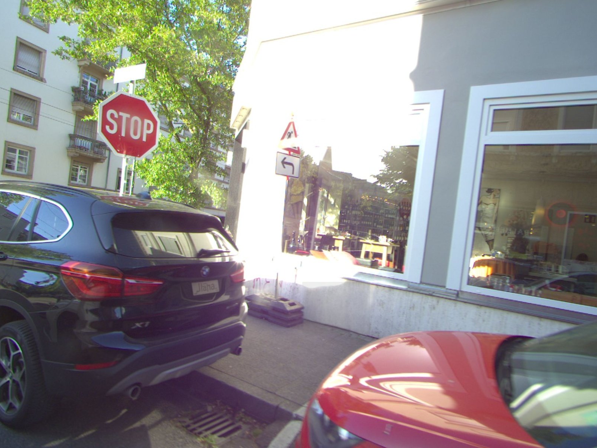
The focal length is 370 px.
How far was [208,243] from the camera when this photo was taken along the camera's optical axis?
3237 millimetres

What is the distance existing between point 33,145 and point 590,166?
96.0ft

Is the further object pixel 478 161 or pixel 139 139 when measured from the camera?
pixel 139 139

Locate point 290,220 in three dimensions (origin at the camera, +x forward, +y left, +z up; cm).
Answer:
(640, 15, 6)

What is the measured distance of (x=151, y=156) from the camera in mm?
5735

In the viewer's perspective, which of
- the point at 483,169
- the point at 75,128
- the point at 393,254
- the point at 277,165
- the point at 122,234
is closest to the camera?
the point at 122,234

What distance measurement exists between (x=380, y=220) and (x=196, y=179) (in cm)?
765

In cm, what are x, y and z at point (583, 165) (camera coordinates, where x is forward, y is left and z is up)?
(719, -546, 108)

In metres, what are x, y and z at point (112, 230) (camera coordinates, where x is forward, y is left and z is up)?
(2.42, 1.24, -0.04)

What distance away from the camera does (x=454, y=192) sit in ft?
15.7

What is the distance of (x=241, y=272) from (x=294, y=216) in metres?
3.34

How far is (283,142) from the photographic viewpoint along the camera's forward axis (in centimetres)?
529

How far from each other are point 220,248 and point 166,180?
10.7m

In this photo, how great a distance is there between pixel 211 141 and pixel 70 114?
18.5 m

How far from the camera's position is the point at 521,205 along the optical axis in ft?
28.9

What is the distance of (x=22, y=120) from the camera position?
78.7 feet

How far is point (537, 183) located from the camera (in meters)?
8.71

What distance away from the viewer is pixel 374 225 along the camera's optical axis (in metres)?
14.9

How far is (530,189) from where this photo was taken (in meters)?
8.77

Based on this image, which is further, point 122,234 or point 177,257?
point 177,257

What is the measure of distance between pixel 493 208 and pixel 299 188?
5732mm

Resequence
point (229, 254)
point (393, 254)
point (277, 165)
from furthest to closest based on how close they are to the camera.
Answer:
1. point (393, 254)
2. point (277, 165)
3. point (229, 254)

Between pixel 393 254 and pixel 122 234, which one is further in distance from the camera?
pixel 393 254
